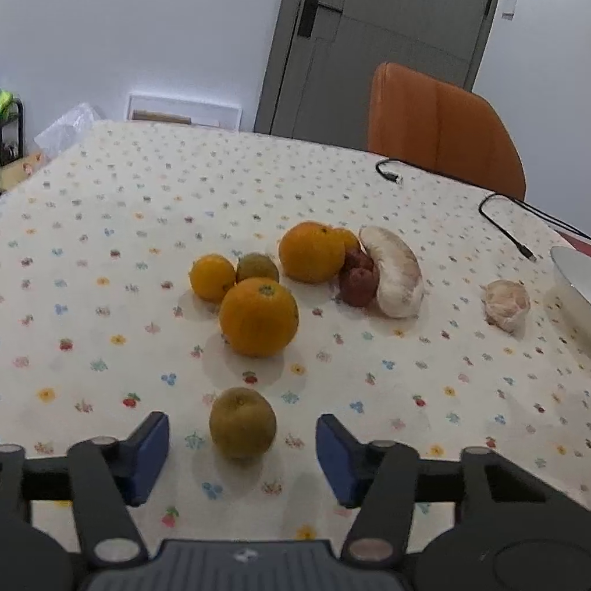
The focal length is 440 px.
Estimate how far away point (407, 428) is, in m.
0.193
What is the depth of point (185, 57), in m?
1.435
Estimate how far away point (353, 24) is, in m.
1.357
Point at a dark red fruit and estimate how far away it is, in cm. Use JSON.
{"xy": [358, 284], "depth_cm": 25.8}
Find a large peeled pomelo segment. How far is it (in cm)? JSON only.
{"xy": [395, 271], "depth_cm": 27.0}
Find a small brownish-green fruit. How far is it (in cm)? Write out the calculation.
Pixel: (241, 423)
Endpoints: (209, 425), (276, 425)
Span in the image = 276 − 209 = 67 px
Actual span ≈ 2.5 cm
Distance = focal length × actual span ÷ span in the image = 440 × 2.5 ÷ 67 = 16.4 cm
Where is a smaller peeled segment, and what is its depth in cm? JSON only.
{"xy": [506, 303], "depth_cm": 28.4}
